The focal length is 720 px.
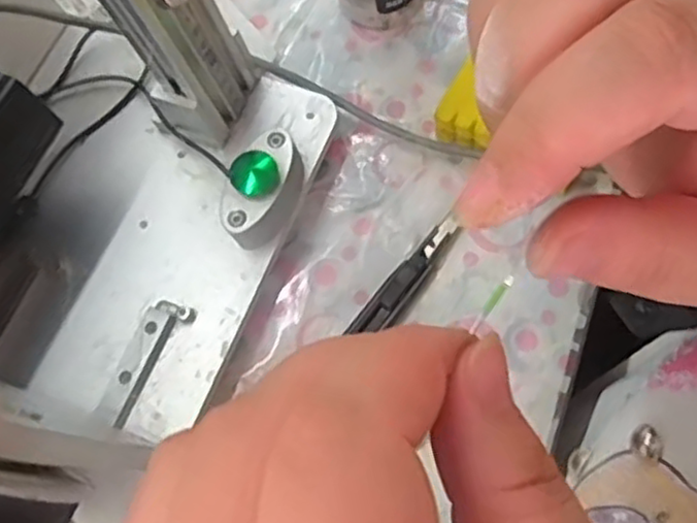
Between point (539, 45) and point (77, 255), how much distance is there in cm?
32.2

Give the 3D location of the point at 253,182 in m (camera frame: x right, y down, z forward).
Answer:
(-0.045, -0.039, 0.359)

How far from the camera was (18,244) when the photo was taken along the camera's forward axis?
1.278ft

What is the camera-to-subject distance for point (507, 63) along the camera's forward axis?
0.383ft

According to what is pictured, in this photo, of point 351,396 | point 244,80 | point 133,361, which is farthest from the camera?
point 244,80

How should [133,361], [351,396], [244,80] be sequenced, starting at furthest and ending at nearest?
[244,80]
[133,361]
[351,396]

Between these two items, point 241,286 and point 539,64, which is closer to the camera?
point 539,64

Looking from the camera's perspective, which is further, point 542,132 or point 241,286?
point 241,286

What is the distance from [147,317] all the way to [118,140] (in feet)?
0.34

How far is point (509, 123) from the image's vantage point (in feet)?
0.36

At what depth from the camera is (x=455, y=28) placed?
418mm

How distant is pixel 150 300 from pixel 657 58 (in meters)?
0.31

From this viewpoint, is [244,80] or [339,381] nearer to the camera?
[339,381]

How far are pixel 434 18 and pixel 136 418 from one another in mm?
275

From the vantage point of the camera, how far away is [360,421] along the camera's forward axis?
0.319 ft

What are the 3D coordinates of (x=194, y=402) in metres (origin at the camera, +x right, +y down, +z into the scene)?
(-0.070, 0.065, 0.352)

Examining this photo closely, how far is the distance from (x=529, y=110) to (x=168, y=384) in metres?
0.28

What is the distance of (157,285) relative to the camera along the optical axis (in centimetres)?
37.5

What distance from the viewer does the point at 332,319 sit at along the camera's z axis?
379 mm

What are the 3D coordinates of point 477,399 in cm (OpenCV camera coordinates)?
(2.1, 2.2, 11.3)

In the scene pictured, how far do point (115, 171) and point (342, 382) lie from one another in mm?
329

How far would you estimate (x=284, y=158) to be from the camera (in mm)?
363

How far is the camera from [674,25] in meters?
0.10
